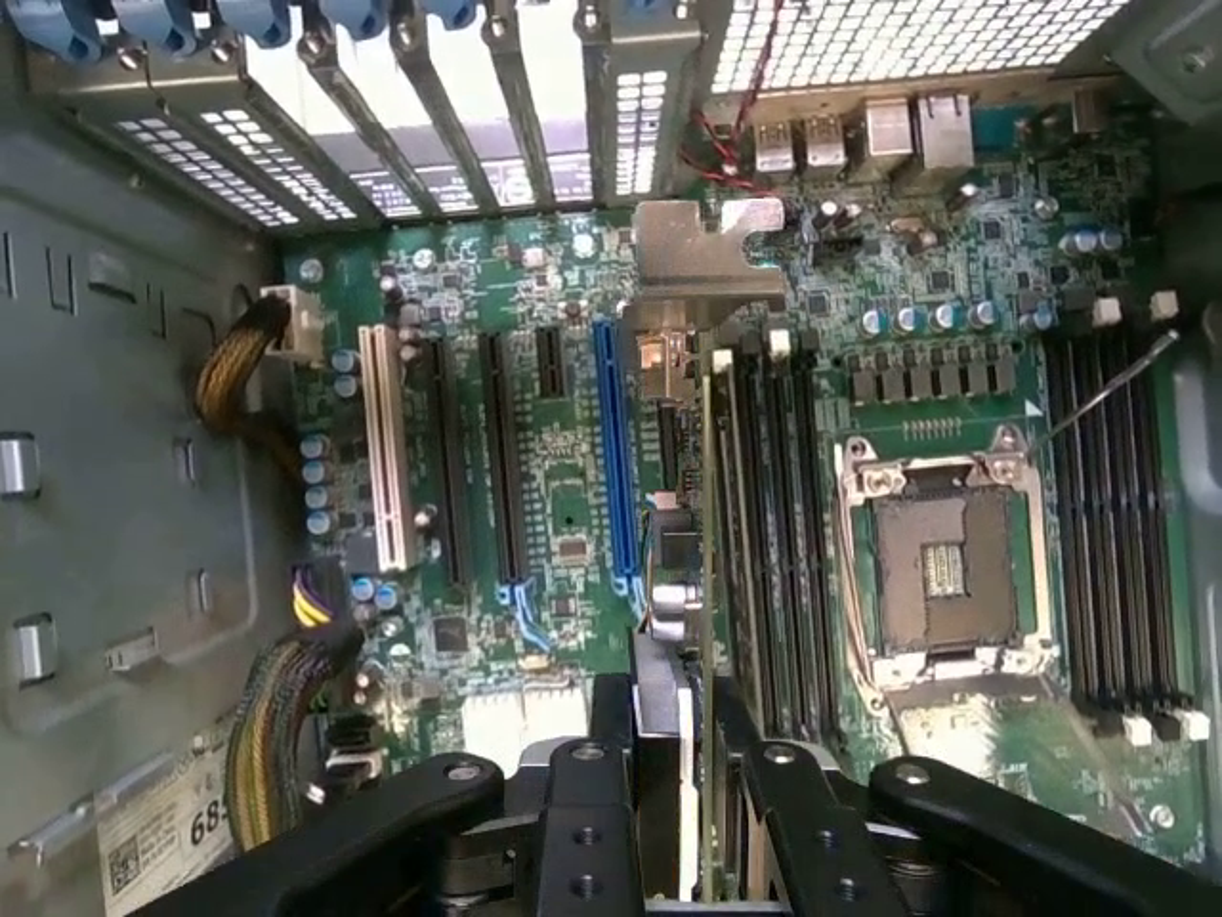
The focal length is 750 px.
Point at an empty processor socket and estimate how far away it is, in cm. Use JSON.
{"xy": [946, 564], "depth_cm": 27.3}
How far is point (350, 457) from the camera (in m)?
0.274
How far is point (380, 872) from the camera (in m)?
0.086
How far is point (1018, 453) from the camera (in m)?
0.269
